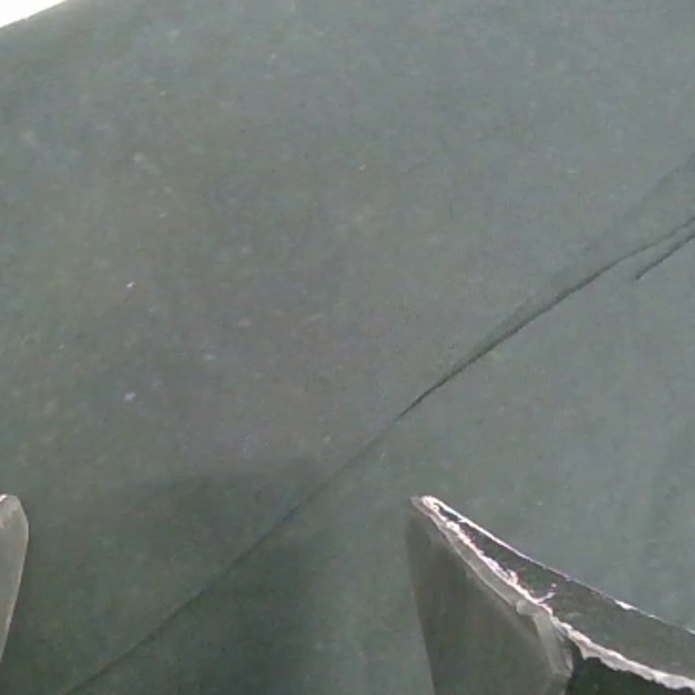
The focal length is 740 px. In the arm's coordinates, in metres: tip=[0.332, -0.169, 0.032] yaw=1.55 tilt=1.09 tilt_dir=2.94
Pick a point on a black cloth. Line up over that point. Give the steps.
Black cloth: pixel (168, 262)
Going straight down, the gripper lands at: (181, 521)
Gap right in the image ≈ -0.005 m
Gap up in the image ≈ 0.062 m
Image right, in the arm's axes = (cos(yaw), sin(yaw)) = (cos(1.55), sin(1.55)) = (0.021, 1.000)
Image up, in the arm's axes = (-sin(yaw), cos(yaw)) = (-1.000, 0.021)
Move = gap right × image right + gap up × image up = -0.005 × (0.021, 1.000) + 0.062 × (-1.000, 0.021) = (-0.062, -0.004) m
Target = tip + move = (0.332, -0.169) + (-0.062, -0.004) = (0.270, -0.173) m
Distance to move = √((-0.062)² + (-0.004)²) = 0.062 m
Lined up already (within 0.02 m)? 0.062 ≥ 0.02, so no
